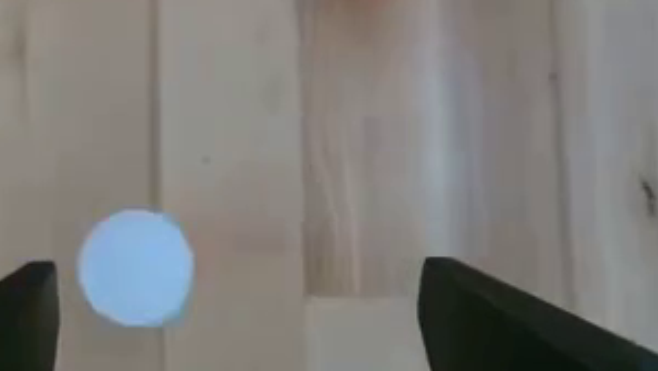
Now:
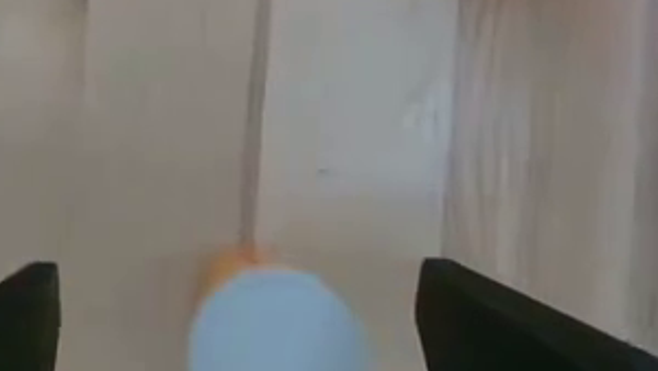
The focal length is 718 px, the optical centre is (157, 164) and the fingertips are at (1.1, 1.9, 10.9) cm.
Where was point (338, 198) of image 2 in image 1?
[221, 180]
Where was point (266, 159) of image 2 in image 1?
[165, 154]
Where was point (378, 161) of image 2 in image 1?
[249, 149]
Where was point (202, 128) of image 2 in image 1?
[116, 137]
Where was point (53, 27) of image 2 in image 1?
[3, 75]
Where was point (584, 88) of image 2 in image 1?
[398, 77]
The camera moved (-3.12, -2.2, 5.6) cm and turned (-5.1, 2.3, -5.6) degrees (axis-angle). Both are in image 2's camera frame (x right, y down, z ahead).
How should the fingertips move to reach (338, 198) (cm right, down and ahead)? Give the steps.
In image 1: (221, 180)
Lens distortion: small
With the camera's turn undone = (221, 180) rotated by (5.1, -2.3, 5.6) degrees = (193, 121)
Disparity in x = 193 - 338 = -145 px
Pixels from centre = 193 - 157 = 36 px
Depth = (focal length * move right - pixels from centre * move ahead) / disparity = (718 * (-3.12) - 36 * 5.6) / (-145) = (-2240.16 - 201.6) / (-145) = -2441.76 / (-145) = 16.8 cm
Right of the camera = (x - centre x) * depth / focal length = (338 - 157) * 16.8 / 718 = 4.2 cm
Down from the camera = (y - centre y) * depth / focal length = (198 - 164) * 16.8 / 718 = 0.8 cm
From the fingertips = (right, down, depth) - fingertips = (4.2, 0.8, 16.8) - (1.1, 1.9, 10.9) = (3.1, -1.1, 5.9) cm
Is that point where the fingertips would close? no
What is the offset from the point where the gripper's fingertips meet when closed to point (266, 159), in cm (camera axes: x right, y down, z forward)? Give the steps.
In image 1: (165, 154)
Lens distortion: small
With the camera's turn undone = (165, 154) rotated by (5.1, -2.3, 5.6) degrees = (140, 89)
Disparity in x = 140 - 266 = -126 px
Pixels from centre = 140 - 157 = -17 px
Depth = (focal length * move right - pixels from centre * move ahead) / disparity = (718 * (-3.12) - (-17) * 5.6) / (-126) = (-2240.16 - (-95.2)) / (-126) = -2144.96 / (-126) = 17.0 cm
Right of the camera = (x - centre x) * depth / focal length = (266 - 157) * 17.0 / 718 = 2.6 cm
Down from the camera = (y - centre y) * depth / focal length = (159 - 164) * 17.0 / 718 = -0.1 cm
From the fingertips = (right, down, depth) - fingertips = (2.6, -0.1, 17.0) - (1.1, 1.9, 10.9) = (1.5, -2.0, 6.1) cm
Is that point where the fingertips would close? no
